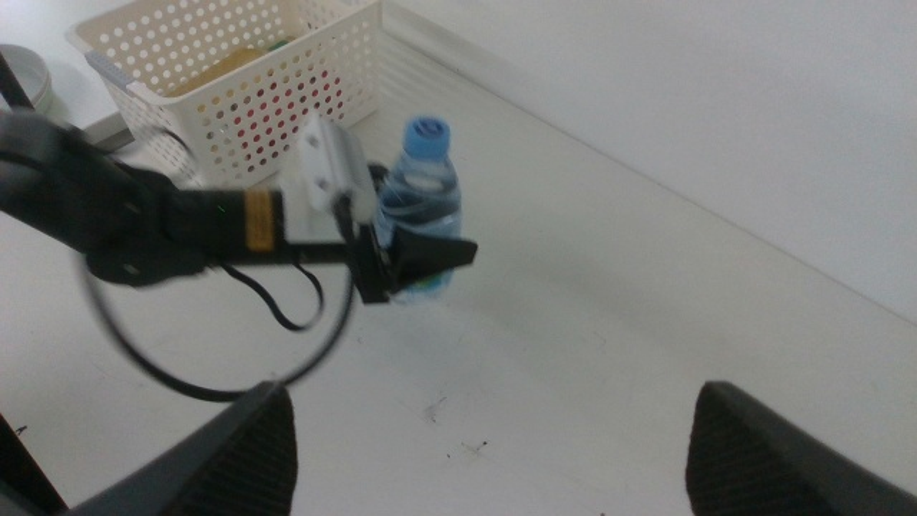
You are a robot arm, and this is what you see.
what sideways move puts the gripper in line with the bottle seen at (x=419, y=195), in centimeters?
3.4cm to the left
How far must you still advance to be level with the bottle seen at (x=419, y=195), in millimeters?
337mm
